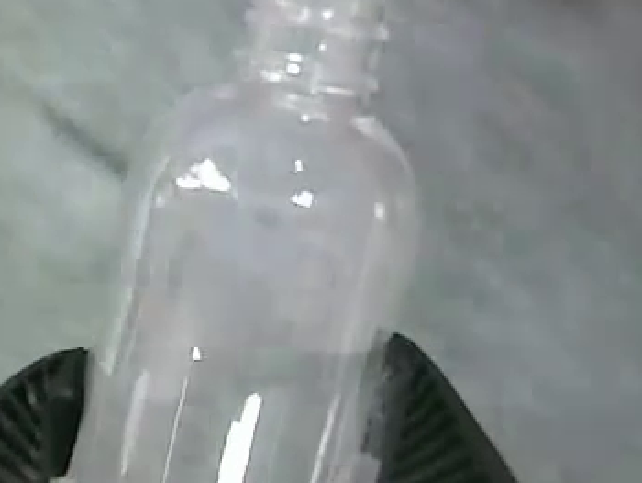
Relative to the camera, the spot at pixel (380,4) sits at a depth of 216 mm.
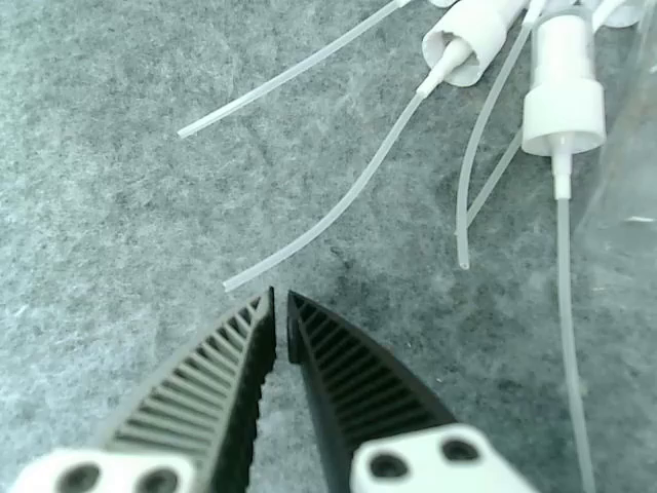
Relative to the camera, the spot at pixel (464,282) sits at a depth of 156 mm.
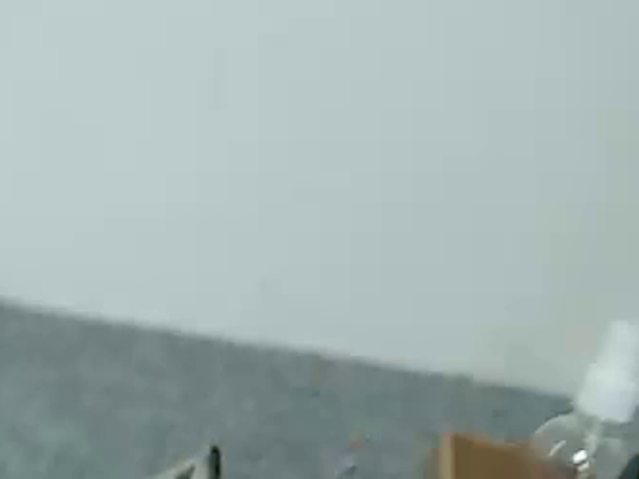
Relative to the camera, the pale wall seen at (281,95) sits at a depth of 602 mm.
